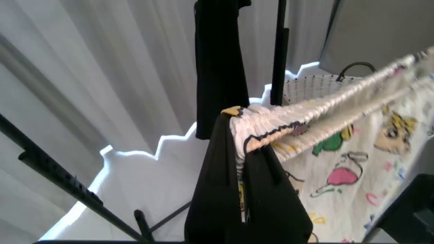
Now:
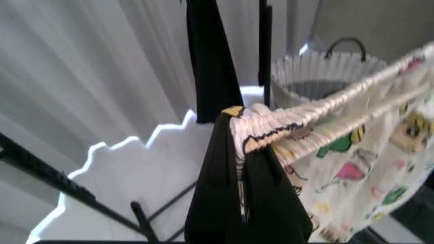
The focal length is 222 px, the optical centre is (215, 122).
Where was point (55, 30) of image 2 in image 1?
[79, 39]
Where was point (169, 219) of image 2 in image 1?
[172, 231]
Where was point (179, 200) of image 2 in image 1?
[181, 213]
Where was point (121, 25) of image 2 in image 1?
[141, 37]
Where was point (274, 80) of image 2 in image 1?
[285, 98]
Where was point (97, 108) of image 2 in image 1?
[111, 115]
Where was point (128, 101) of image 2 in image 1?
[140, 110]
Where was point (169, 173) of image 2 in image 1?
[174, 184]
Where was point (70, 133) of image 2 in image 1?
[81, 138]
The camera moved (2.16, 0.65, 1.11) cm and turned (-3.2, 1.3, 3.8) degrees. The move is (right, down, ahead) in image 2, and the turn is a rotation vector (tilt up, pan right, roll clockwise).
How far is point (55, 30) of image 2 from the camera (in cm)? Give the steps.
Match in image 1: (79, 39)
Lens distortion: small
Without the rotation = (79, 39) rotated by (3.2, -1.3, -3.8) degrees = (63, 33)
Disparity in x = 63 - 55 = 8 px, too small to triangulate
Depth ≈ 70.9 cm
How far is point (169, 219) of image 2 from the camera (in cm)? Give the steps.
Match in image 1: (172, 231)
Lens distortion: small
Without the rotation = (172, 231) rotated by (3.2, -1.3, -3.8) degrees = (175, 219)
Disparity in x = 175 - 169 = 6 px, too small to triangulate
Depth ≈ 99.8 cm
